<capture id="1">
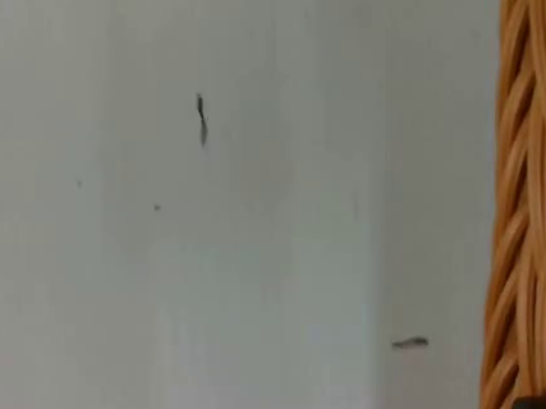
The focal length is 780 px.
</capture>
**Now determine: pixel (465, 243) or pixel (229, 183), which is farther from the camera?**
Pixel (465, 243)

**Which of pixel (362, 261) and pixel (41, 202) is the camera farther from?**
Pixel (362, 261)

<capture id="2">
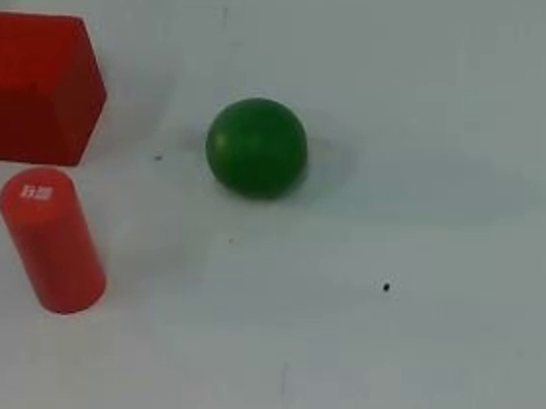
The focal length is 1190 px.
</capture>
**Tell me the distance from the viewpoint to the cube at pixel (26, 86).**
522 millimetres

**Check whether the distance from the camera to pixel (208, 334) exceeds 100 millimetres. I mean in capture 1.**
Yes

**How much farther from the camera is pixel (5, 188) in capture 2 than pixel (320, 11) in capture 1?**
235 millimetres

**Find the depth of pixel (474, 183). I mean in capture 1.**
263 millimetres

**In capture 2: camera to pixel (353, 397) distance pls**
454 millimetres

